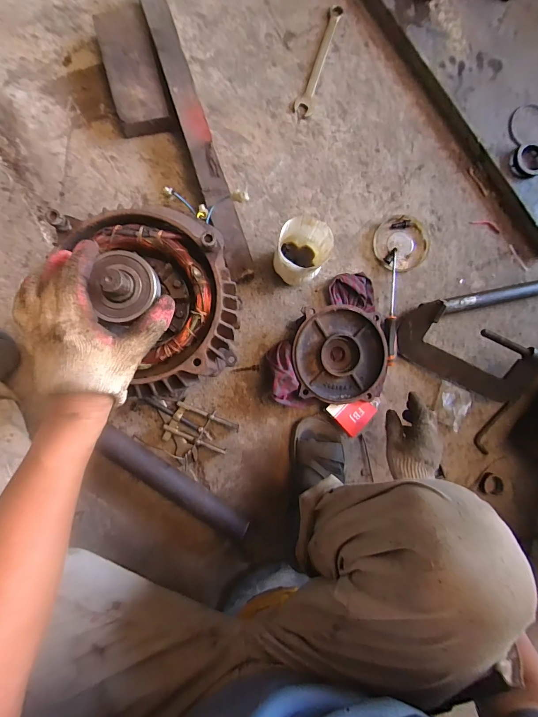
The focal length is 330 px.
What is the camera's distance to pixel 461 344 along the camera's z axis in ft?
2.35

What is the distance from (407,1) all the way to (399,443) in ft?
3.00

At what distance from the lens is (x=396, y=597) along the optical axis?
0.27 m

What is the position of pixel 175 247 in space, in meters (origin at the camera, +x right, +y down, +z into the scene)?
(-0.103, -0.123, 0.368)

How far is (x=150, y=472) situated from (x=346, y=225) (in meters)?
0.62

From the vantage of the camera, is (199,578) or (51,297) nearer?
(51,297)

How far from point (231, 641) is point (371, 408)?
43.0cm

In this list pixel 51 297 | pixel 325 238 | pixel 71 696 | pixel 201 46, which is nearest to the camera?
pixel 51 297

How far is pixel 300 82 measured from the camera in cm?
70.1

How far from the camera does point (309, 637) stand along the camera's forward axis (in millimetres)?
366

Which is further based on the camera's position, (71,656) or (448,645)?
(71,656)

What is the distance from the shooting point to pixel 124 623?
409 mm

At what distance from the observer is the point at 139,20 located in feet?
2.07

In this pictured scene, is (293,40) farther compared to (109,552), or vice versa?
(293,40)

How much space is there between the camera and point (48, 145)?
649 millimetres

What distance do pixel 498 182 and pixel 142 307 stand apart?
0.79 meters

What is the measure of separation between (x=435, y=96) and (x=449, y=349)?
54.8cm

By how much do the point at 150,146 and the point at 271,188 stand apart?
255 millimetres

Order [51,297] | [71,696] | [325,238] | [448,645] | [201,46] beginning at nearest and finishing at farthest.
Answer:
[448,645] → [51,297] → [71,696] → [325,238] → [201,46]

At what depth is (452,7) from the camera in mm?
707

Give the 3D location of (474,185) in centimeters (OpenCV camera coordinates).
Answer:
(44.9, -37.9, 72.6)

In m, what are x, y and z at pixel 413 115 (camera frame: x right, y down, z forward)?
(0.311, -0.526, 0.718)

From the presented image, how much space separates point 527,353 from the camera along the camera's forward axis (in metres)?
0.61
